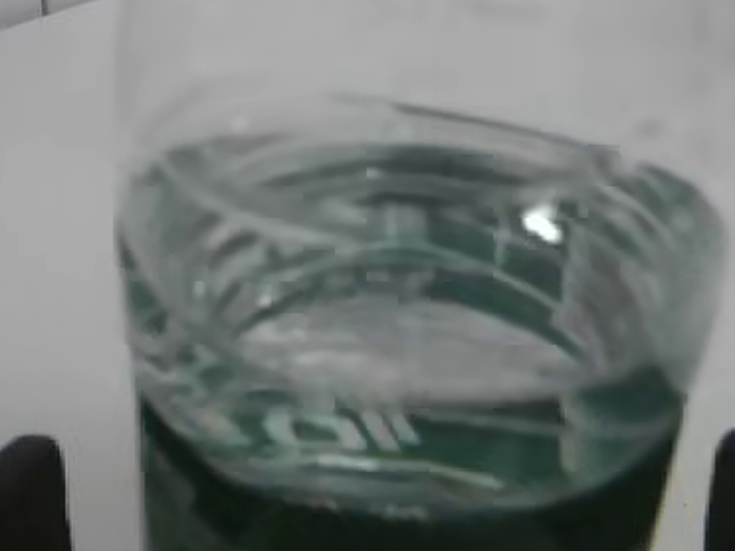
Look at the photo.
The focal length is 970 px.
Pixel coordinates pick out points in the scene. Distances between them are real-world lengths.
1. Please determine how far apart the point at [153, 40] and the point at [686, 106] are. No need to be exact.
20 cm
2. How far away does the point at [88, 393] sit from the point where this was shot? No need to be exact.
21 cm
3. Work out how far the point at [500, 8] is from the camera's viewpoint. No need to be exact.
43 cm
